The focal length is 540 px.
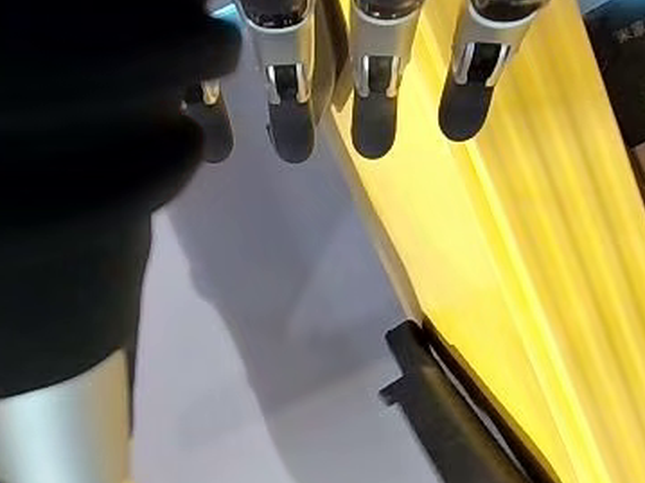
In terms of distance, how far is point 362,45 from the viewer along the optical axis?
0.408ft

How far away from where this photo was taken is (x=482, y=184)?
18.0cm

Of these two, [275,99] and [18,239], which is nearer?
[18,239]

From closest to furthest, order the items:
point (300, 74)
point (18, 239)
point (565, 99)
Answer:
point (18, 239) < point (300, 74) < point (565, 99)

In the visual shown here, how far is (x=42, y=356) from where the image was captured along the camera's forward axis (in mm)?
70

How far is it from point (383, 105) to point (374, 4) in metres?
0.04

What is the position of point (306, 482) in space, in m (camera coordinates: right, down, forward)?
(-0.030, 0.457, 1.034)

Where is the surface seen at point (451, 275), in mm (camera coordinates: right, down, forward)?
(82, 22, 340)

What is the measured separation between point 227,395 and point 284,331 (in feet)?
0.55

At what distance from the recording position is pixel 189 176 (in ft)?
0.23

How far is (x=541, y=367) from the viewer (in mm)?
205

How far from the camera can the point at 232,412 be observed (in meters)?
1.01

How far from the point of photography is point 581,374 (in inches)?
7.72

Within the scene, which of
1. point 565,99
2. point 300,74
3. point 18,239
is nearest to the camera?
point 18,239

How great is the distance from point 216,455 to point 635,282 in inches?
38.53

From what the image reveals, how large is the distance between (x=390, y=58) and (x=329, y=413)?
3.114ft

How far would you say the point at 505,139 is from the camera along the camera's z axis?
173 millimetres

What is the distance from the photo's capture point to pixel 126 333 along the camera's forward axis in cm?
7.8

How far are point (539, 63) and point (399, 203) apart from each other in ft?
0.75

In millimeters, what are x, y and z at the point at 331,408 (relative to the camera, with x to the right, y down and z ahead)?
(17, 309, 1002)

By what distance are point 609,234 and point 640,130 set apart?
0.972 feet

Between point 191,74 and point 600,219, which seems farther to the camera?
point 600,219

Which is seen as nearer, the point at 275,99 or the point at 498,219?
the point at 275,99
